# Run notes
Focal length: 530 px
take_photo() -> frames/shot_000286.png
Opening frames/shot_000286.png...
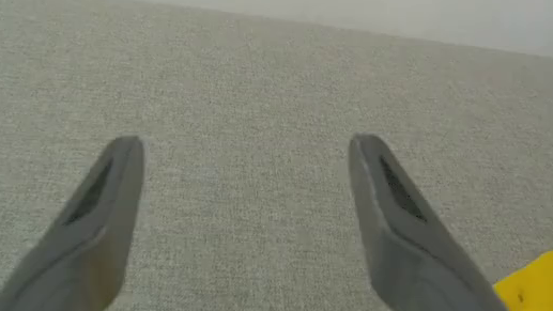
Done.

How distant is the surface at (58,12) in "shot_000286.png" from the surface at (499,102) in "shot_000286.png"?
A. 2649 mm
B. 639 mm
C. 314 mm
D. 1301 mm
C
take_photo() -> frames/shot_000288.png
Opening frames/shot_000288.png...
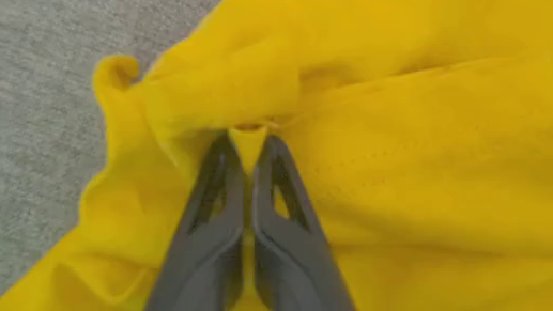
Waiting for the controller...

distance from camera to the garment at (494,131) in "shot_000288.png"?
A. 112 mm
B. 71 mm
A
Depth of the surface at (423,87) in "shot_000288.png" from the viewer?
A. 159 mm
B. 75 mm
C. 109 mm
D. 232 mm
C
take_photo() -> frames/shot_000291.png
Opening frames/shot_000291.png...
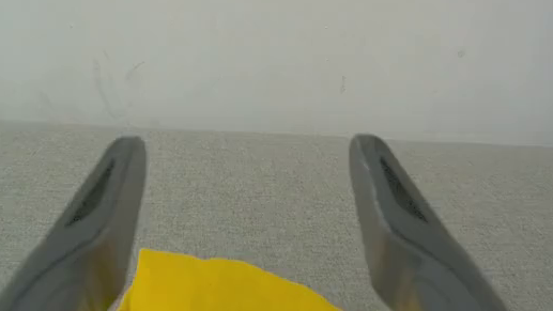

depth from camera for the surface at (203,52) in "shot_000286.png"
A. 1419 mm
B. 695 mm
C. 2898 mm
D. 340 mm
D
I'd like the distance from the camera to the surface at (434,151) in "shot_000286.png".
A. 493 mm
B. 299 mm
B
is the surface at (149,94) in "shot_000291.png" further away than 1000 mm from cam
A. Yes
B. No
B
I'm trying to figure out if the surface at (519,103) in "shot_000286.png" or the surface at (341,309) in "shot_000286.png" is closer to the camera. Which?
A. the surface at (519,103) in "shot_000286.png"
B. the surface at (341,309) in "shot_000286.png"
B
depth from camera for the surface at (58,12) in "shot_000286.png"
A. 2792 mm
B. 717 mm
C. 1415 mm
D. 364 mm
D
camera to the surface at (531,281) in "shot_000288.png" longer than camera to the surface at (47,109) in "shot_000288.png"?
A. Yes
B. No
A
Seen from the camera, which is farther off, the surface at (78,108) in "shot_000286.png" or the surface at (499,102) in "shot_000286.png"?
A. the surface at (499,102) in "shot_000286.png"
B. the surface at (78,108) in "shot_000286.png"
A
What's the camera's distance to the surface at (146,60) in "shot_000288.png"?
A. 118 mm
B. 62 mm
A
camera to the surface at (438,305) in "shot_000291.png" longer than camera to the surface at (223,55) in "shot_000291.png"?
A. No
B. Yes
A
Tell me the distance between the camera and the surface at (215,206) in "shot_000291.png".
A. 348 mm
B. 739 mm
A
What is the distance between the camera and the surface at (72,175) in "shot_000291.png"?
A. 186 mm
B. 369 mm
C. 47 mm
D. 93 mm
B
